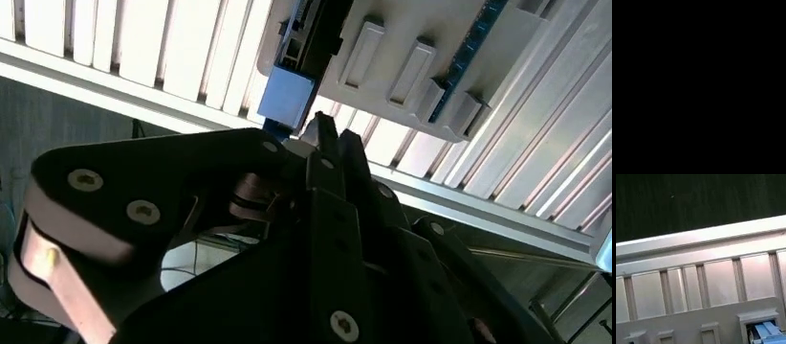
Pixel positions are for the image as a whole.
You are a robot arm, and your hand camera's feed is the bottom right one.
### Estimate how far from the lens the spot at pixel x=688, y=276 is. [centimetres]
Around 35.5 centimetres.

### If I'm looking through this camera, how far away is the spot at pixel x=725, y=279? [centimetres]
Around 35.1 centimetres.

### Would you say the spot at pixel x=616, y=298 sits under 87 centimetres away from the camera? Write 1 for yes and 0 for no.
1

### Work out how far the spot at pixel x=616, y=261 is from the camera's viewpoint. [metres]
Around 0.372 metres.

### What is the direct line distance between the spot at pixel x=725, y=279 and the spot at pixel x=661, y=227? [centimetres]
Around 86.8 centimetres.

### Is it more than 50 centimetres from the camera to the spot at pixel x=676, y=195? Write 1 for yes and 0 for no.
1

